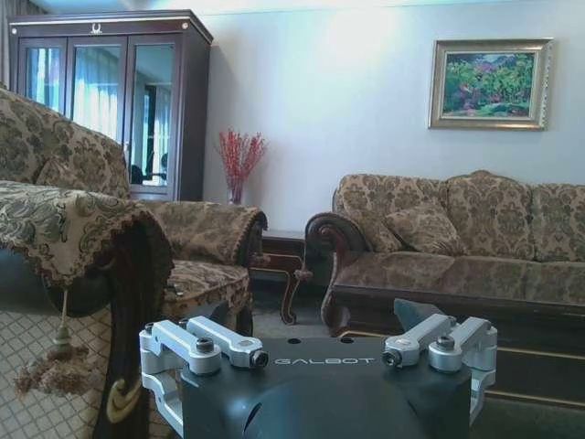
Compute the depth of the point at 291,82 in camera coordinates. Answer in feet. approx. 9.4 ft
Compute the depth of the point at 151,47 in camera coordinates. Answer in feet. approx. 8.7 ft
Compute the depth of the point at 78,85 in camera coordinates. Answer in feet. approx. 9.2 ft
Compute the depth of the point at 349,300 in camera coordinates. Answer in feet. approx. 2.4 ft
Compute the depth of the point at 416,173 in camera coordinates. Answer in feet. approx. 8.9 ft
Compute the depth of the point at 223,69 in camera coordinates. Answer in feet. approx. 9.7 ft
